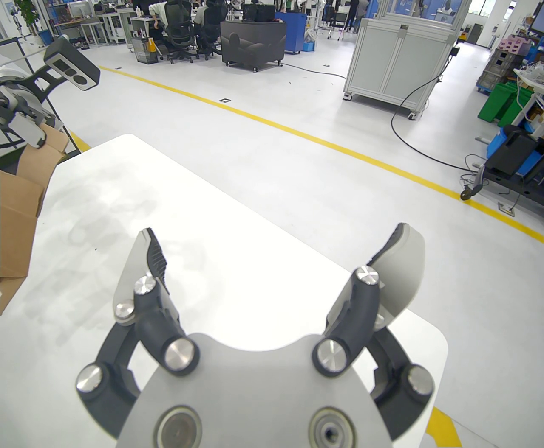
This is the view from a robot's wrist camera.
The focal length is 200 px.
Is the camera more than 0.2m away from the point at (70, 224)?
Yes
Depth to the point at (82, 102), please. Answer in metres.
2.00m
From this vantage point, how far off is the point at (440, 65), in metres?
1.87m
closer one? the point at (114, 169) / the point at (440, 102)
The point at (114, 169)
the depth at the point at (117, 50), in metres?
3.01m
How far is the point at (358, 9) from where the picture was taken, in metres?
4.84m
